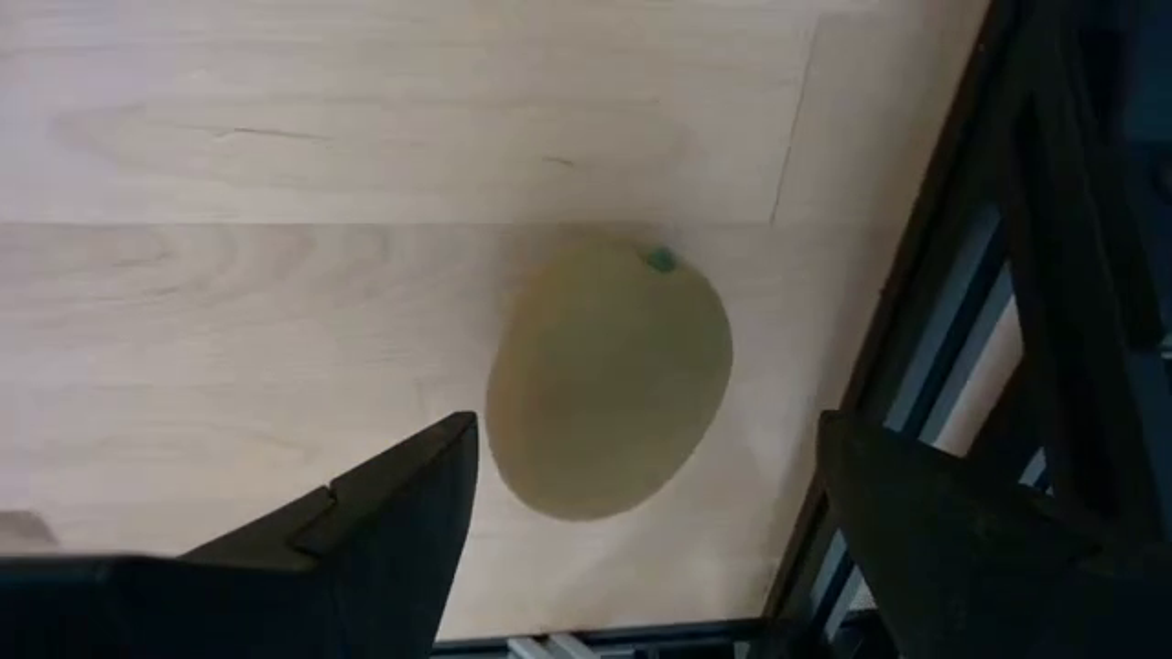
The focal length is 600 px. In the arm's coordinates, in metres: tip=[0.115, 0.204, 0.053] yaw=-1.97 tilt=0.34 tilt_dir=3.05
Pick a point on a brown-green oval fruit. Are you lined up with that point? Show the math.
Brown-green oval fruit: at (612, 367)
Going straight down, the gripper lands at: (627, 361)
Gap right in the picture ≈ -0.003 m
Gap up in the picture ≈ -0.001 m
Picture right, in the arm's axes = (cos(yaw), sin(yaw)) = (cos(-1.97), sin(-1.97)) = (-0.389, -0.921)
Picture up, in the arm's axes = (-sin(yaw), cos(yaw)) = (0.921, -0.389)
Move = gap right · picture right + gap up · picture up = -0.003 · (-0.389, -0.921) + (-0.001) · (0.921, -0.389) = (0.000, 0.003) m
New position = tip + move = (0.115, 0.204) + (0.000, 0.003) = (0.115, 0.207) m
Length of the move = √(0.000² + 0.003²) = 0.003 m
Lined up (within 0.02 m)? 0.003 < 0.02, so yes
